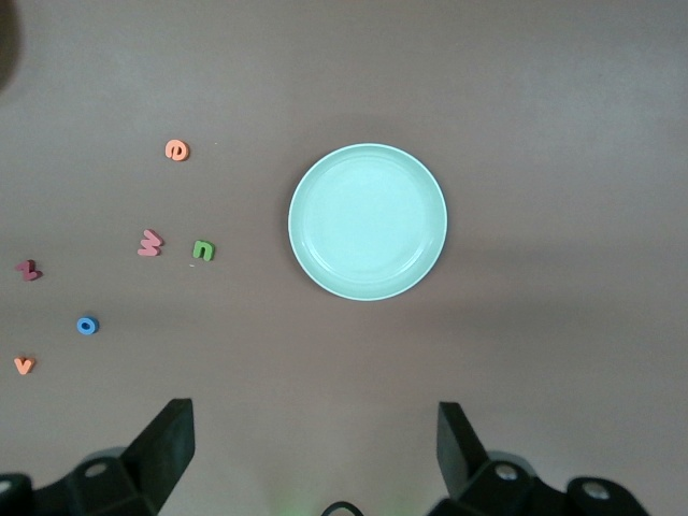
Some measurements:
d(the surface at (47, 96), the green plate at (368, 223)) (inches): 16.6
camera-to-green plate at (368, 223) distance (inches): 21.3
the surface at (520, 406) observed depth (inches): 24.1
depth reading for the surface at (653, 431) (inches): 24.5
